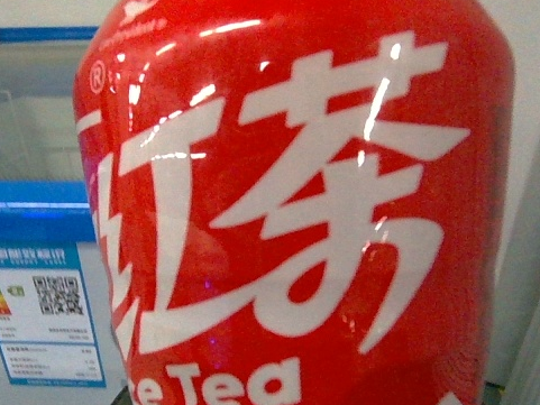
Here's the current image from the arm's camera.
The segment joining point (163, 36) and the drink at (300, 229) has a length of 0.030 meters.
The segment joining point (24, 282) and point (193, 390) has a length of 0.197 meters.
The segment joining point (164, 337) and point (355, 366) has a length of 0.027 meters.
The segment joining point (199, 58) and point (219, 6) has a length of 0.007 meters.
